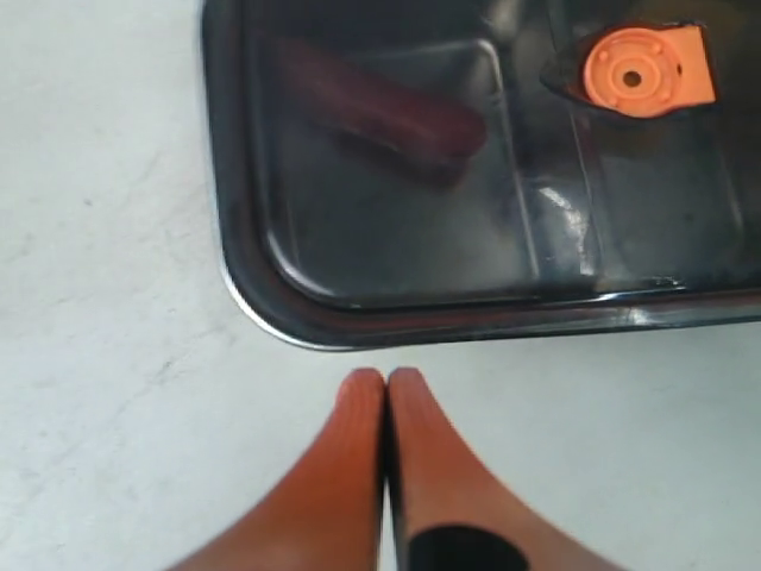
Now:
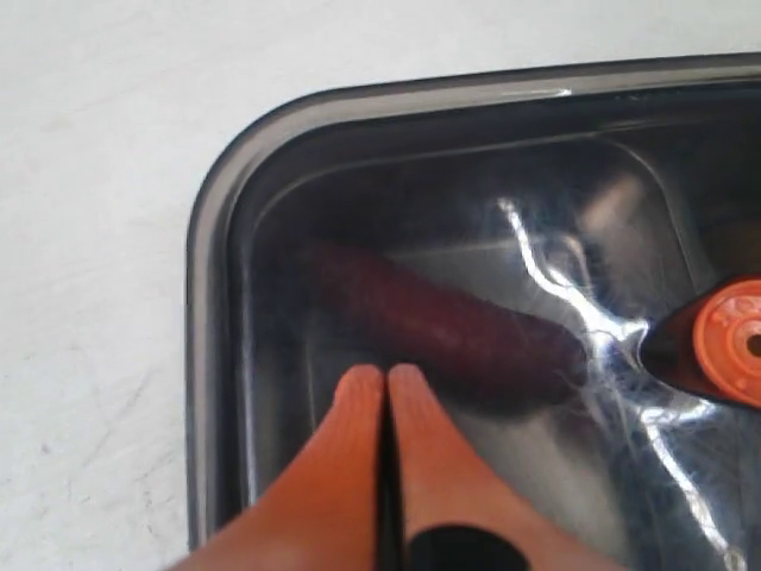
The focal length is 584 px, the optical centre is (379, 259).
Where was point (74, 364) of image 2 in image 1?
[101, 142]
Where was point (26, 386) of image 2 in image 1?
[66, 158]
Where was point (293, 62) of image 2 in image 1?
out of view
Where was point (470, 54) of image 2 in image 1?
out of view
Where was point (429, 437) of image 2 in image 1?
on the gripper
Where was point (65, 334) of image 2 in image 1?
[91, 120]
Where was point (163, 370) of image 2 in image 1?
[171, 146]
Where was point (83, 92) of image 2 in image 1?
out of view
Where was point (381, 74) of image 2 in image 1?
out of view
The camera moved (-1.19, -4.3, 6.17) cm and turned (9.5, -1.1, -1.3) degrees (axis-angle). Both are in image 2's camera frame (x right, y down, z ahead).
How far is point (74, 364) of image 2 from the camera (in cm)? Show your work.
Same point in image 1: (101, 142)
Lens distortion: small
With the camera's turn undone = (101, 142) rotated by (-9.5, 1.1, 1.3) degrees = (122, 235)
Shift in y = 235 - 364 = -129 px
Pixels from centre = 235 - 259 = -24 px
Depth = (focal length * move down - pixels from centre * move ahead) / shift = (584 * (-4.3) - (-24) * 6.17) / (-129) = (-2511.2 - (-148.08)) / (-129) = -2363.12 / (-129) = 18.3 cm
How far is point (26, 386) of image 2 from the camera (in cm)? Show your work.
Same point in image 1: (66, 158)
Lens distortion: small
With the camera's turn undone = (66, 158) rotated by (-9.5, 1.1, 1.3) degrees = (86, 250)
Shift in y = 250 - 386 = -136 px
Pixels from centre = 250 - 259 = -9 px
Depth = (focal length * move down - pixels from centre * move ahead) / shift = (584 * (-4.3) - (-9) * 6.17) / (-136) = (-2511.2 - (-55.53)) / (-136) = -2455.67 / (-136) = 18.1 cm
